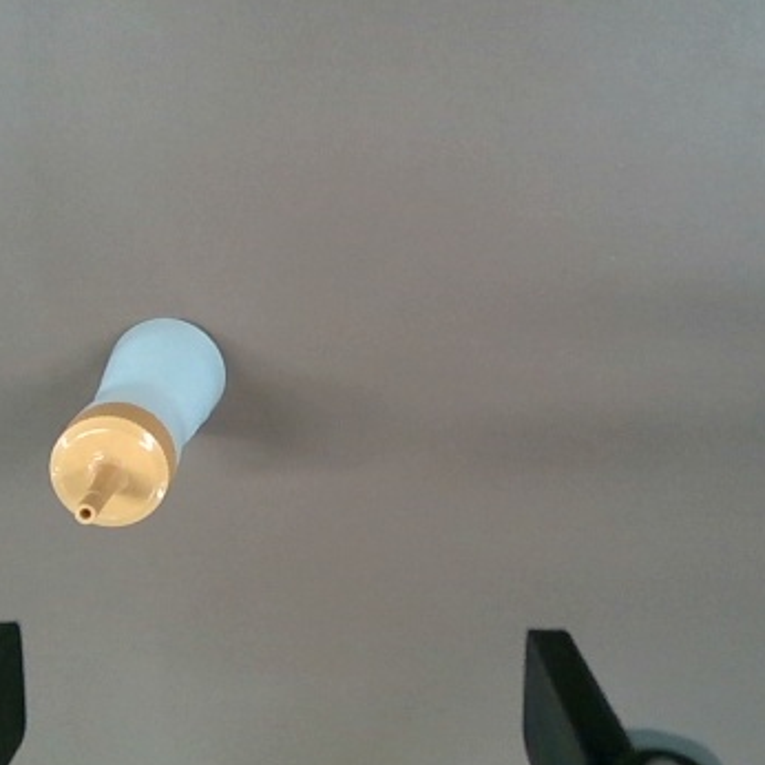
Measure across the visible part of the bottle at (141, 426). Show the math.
Actual span ≈ 4.6 cm
Opposite edges: (95, 398), (180, 450)
Apparent span = sqrt((180 - 95)^2 + (450 - 398)^2) = 100 px
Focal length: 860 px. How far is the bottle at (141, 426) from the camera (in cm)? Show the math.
Distance from the camera = focal length * actual span / apparent span = 860 * 4.6 / 100 = 39.6 cm
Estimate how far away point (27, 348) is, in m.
0.52
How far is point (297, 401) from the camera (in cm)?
53.2
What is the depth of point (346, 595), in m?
0.57
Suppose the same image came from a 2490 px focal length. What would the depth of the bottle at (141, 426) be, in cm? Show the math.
Distance from the camera = focal length * actual span / apparent span = 2490 * 4.6 / 100 = 114.5 cm
